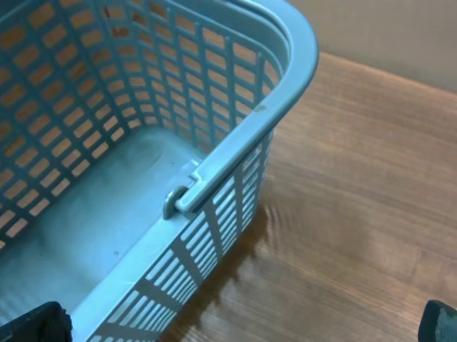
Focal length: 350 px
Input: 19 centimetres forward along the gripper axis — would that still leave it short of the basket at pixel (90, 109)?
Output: Yes.
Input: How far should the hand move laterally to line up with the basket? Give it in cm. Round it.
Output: Left by 20 centimetres.
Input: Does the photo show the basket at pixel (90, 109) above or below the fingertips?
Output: Above.
